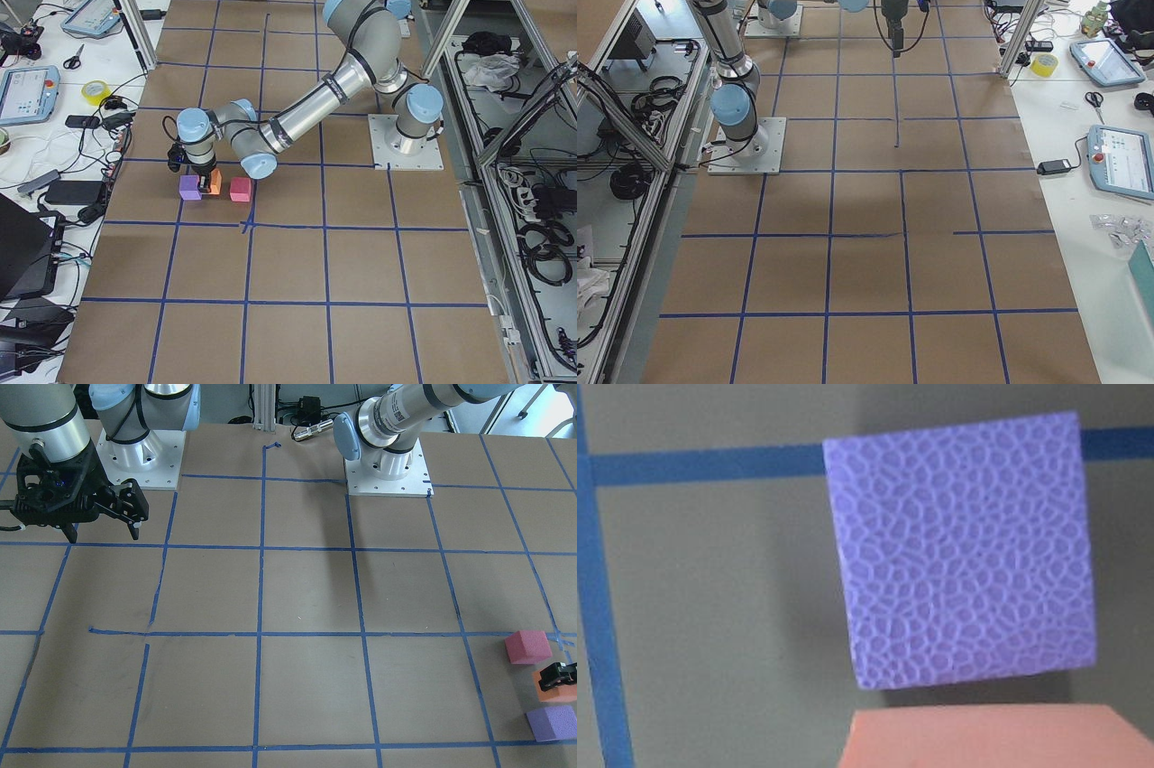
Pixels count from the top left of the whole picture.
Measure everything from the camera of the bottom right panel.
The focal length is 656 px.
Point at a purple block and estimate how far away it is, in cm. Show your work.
Position in the image: (961, 551)
Endpoints: (950, 426), (979, 679)
Span in pixels = sqrt((979 - 950)^2 + (679 - 426)^2) = 255 px
Physical span ≈ 5.9 cm
Distance = focal length * physical span / span in pixels = 656 * 5.9 / 255 = 15.2 cm
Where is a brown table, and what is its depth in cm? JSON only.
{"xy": [710, 684], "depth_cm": 22.1}
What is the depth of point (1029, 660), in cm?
15.8
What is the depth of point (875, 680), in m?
0.158
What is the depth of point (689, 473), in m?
0.207
